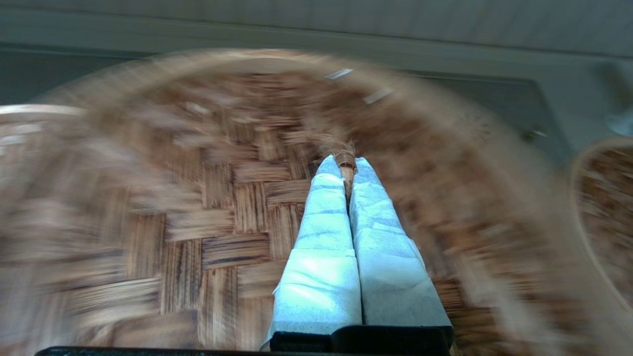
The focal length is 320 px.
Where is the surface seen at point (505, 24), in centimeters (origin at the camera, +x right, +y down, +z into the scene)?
(37.8, -31.8, 63.9)

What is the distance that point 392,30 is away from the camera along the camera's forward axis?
0.63 metres

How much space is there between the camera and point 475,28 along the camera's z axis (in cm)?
64.1

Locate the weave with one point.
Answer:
(232, 217)

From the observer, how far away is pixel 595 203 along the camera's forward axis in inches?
13.10

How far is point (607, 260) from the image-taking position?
30.8cm

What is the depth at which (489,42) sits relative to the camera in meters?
0.68

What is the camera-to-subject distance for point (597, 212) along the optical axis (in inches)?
12.98

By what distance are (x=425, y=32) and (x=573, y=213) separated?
18.72 inches

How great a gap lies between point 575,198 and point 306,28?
1.658 ft

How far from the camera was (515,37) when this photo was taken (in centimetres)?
67.0

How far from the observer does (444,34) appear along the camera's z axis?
0.65 m

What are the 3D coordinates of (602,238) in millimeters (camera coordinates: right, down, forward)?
(286, 56, 319)
